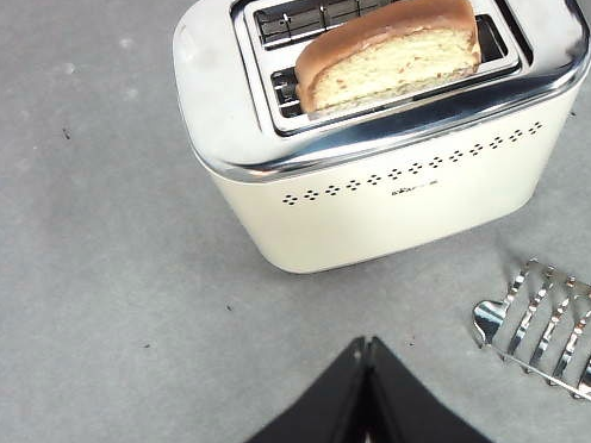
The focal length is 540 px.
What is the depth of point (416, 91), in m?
0.310
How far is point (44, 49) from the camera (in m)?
0.601
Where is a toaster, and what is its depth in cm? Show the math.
Position in the image: (329, 189)
Edges: (194, 152), (589, 37)
Size in pixels = √((589 − 194)² + (152 − 37)²) = 411 px
Real size ≈ 23.9 cm
Depth = focal length × real size / size in pixels = 540 × 23.9 / 411 = 31.4 cm
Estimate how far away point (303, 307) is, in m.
0.459
